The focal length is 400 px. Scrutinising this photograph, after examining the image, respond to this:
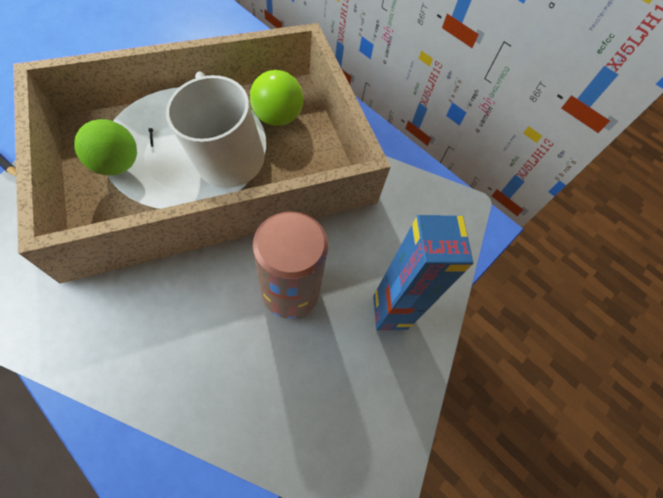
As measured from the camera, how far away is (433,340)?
0.45 metres

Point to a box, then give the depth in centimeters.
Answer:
[422,270], 29.8 centimeters

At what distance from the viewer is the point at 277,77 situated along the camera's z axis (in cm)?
50.3

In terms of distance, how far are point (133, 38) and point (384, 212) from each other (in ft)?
1.57

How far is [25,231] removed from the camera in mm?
377

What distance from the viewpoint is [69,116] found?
20.98 inches

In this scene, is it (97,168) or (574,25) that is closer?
(97,168)

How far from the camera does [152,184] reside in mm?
489

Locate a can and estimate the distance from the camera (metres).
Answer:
(290,262), 0.337 metres

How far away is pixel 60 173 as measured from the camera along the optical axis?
1.595ft

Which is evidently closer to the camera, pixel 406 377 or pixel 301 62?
pixel 406 377

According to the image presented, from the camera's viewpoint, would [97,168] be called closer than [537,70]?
Yes

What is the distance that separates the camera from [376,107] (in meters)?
0.98

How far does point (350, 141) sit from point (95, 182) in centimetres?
32.2

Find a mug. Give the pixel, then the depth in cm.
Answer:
(212,118), 48.2 cm

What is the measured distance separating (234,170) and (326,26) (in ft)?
2.17

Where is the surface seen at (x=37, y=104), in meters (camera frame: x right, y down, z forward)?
(-0.348, -0.172, 0.473)

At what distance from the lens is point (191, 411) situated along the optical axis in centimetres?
38.9

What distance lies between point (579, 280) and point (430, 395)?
4.678 feet

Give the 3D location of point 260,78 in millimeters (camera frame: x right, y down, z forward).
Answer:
(-90, -217, 508)
